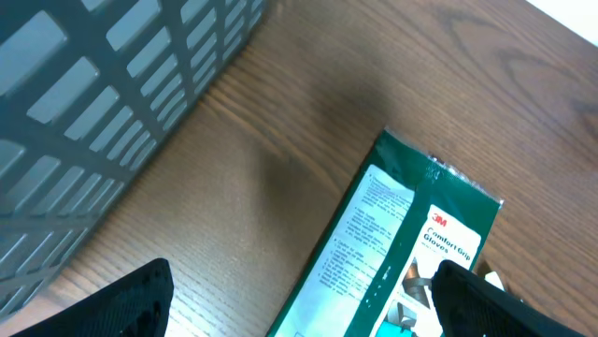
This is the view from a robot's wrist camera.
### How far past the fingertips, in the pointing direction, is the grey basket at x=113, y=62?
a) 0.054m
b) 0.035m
a

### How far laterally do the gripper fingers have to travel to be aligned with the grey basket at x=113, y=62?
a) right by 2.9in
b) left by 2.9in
b

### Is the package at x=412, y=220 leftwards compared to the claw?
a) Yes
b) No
b

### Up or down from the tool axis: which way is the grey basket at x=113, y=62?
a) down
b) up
b

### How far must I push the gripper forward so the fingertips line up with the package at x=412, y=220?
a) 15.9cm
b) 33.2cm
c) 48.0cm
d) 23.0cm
a

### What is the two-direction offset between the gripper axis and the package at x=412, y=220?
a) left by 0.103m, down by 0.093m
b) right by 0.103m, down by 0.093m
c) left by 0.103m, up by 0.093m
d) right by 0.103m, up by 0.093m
b

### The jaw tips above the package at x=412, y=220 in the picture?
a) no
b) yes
a

